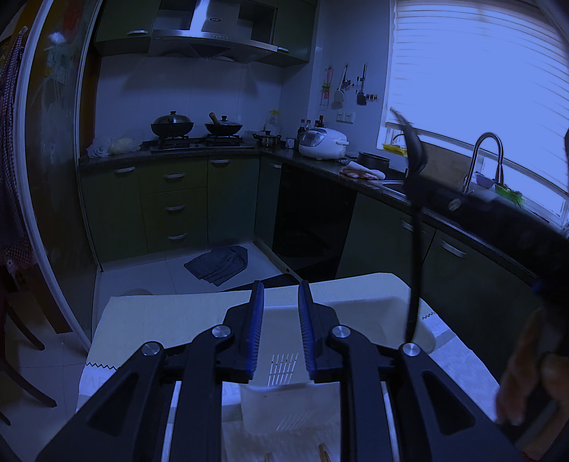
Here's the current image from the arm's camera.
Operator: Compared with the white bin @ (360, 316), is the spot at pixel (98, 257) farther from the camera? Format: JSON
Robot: {"value": true}
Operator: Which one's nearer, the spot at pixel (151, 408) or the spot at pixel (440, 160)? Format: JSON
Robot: {"value": "spot at pixel (151, 408)"}
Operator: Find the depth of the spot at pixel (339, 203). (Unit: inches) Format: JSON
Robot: {"value_in": 42.8}
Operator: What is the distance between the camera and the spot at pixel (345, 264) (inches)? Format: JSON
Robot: {"value_in": 44.4}
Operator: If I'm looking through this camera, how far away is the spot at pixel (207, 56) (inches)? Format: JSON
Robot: {"value_in": 55.3}
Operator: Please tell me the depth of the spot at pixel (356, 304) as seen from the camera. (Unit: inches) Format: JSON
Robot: {"value_in": 6.5}
